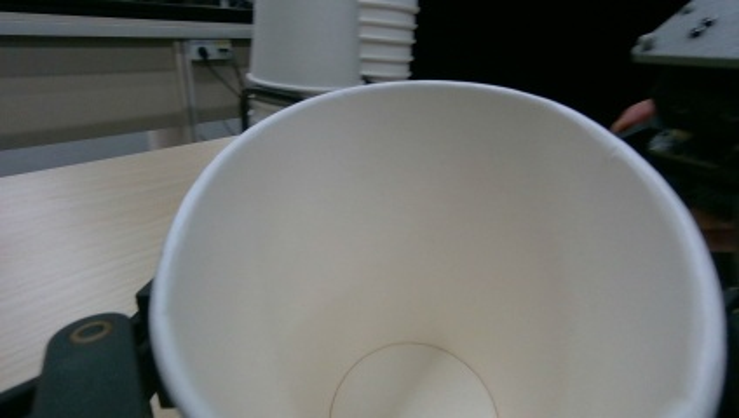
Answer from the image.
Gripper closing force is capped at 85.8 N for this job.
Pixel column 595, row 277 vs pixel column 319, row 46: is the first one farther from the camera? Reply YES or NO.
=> NO
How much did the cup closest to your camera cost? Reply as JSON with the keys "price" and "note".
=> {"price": null, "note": "The photo doesn't show what the cup cost, so I can't tell."}
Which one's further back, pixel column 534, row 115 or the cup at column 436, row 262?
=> cup at column 436, row 262
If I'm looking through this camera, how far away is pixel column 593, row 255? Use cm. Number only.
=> 8.5
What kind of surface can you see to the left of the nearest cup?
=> It is a light tabletop with a wood-grain look.
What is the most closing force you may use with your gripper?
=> The closing force may go up to 85.8 N.
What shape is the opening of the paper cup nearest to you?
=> Round
